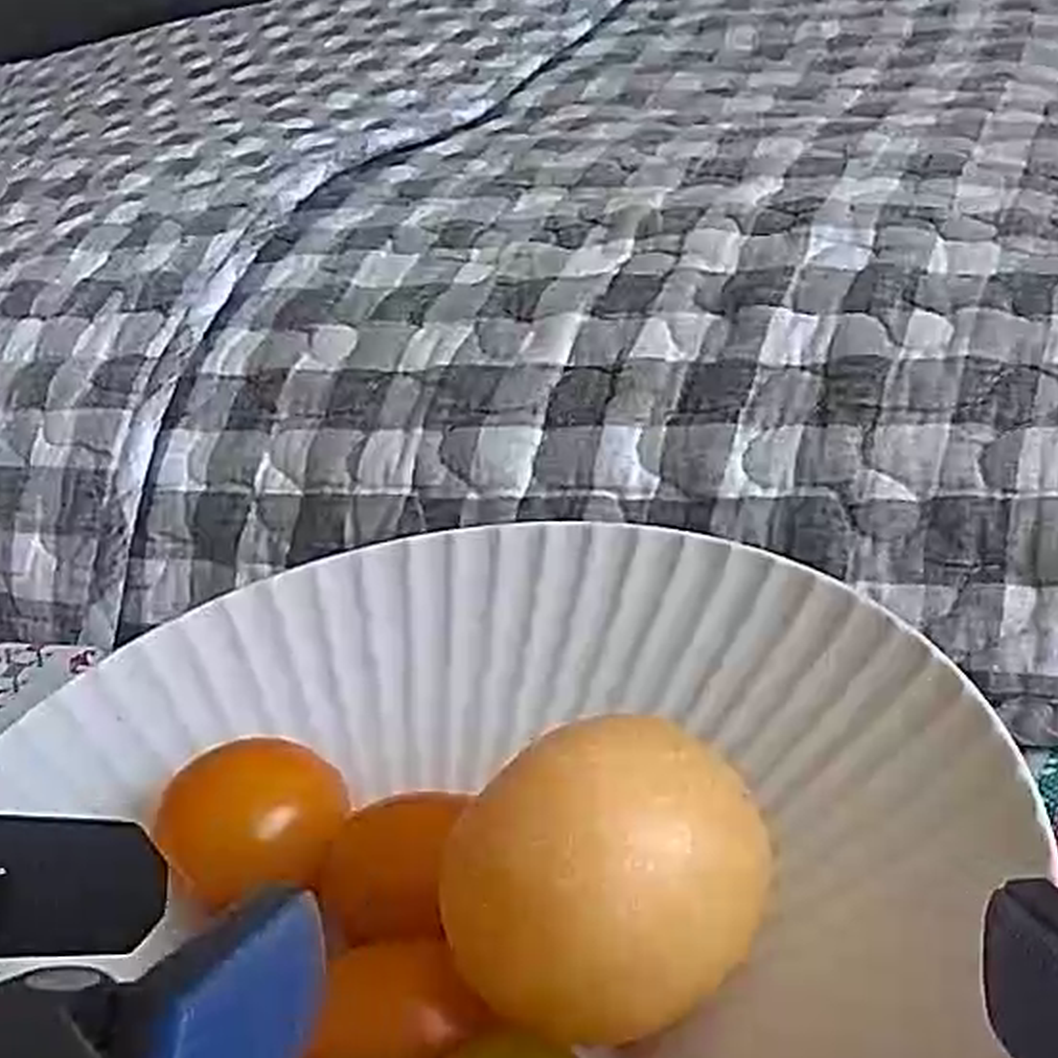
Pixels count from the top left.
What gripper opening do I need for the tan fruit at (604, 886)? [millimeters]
49 millimeters.

